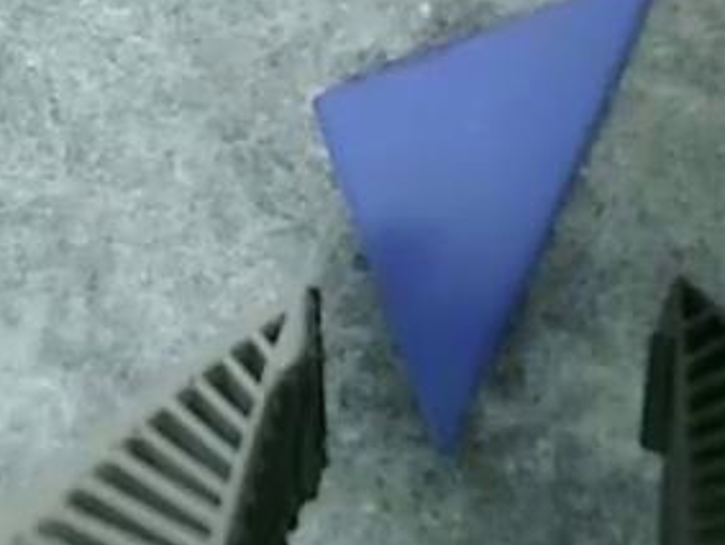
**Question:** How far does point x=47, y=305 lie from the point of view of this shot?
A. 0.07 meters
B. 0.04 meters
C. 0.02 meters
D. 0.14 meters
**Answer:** D.

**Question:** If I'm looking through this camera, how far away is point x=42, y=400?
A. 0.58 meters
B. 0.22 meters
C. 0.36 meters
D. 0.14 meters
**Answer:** D.

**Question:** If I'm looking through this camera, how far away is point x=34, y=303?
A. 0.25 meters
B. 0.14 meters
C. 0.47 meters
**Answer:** B.

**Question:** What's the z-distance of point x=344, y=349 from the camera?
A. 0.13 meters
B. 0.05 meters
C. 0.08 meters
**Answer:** A.

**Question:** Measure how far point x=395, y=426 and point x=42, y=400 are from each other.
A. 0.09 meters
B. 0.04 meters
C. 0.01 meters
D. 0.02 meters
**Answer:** B.

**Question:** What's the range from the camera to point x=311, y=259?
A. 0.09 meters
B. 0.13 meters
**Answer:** B.

